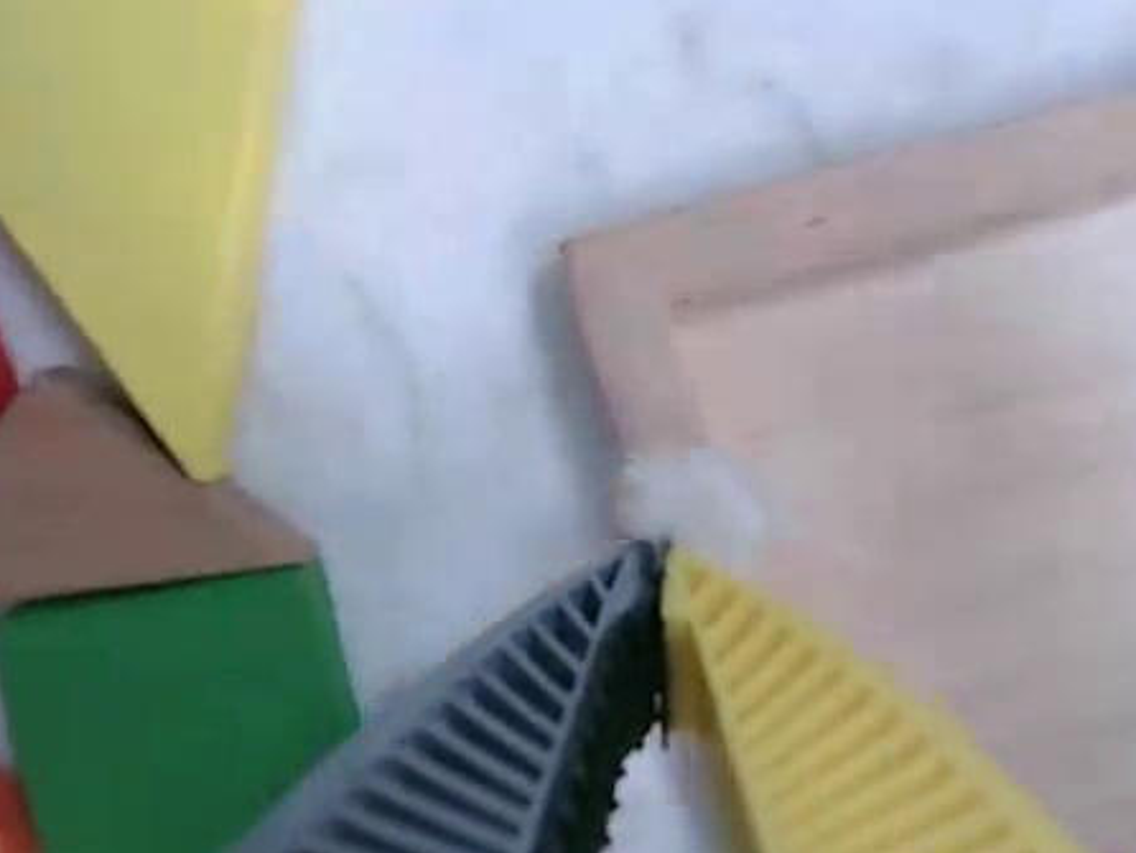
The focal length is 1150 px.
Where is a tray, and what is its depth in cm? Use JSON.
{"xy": [936, 199], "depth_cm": 12.9}
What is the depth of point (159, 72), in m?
0.120
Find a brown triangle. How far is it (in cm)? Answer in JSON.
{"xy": [82, 505], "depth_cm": 12.5}
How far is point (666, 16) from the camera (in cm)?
13.2
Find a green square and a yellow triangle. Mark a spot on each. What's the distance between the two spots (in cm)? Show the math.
Green square: pixel (159, 709), depth ≈ 12.8 cm
Yellow triangle: pixel (123, 72), depth ≈ 12.0 cm
Difference across the image ≈ 6.8 cm
Depth difference = 12.8 − 12.0 = 0.8 cm
Total distance = √(difference across the image² + depth difference²) = √(6.8² + 0.8²) = 6.8 cm
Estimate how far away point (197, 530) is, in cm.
12.6
